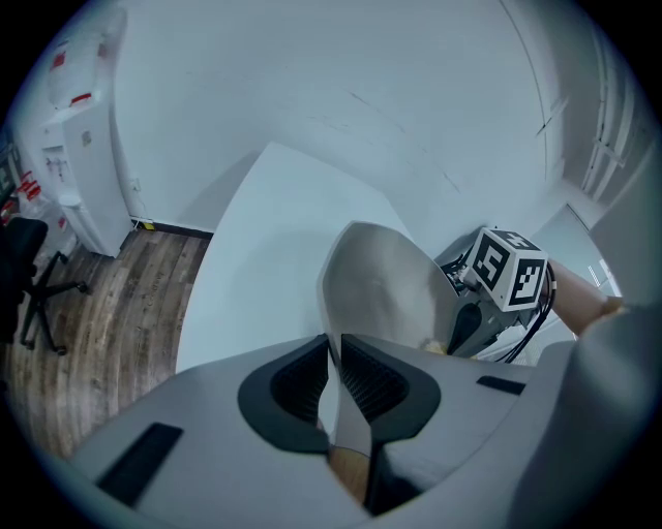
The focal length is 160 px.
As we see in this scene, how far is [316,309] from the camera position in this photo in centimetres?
20.5

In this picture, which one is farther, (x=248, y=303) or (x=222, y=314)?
(x=248, y=303)

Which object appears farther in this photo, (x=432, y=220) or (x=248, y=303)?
(x=432, y=220)

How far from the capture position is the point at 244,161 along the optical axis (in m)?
0.595

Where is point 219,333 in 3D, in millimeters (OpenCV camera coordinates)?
(-113, 71, 127)

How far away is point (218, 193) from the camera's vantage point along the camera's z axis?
67.6cm

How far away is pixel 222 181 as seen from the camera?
63.5 centimetres

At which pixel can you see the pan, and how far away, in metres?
(383, 299), 0.246 metres

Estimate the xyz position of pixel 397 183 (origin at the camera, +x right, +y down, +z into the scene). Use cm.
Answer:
(39.6, -48.7, 86.9)

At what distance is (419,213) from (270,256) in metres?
1.241

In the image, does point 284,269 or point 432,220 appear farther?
point 432,220

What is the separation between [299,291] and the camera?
208 mm

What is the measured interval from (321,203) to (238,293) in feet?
0.994

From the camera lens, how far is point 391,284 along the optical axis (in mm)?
261

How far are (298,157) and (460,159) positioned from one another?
1.058 meters

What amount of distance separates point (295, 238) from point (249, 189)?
0.145m

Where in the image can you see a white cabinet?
(89, 165)

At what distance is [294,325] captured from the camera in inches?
6.94

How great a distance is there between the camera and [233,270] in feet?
0.566
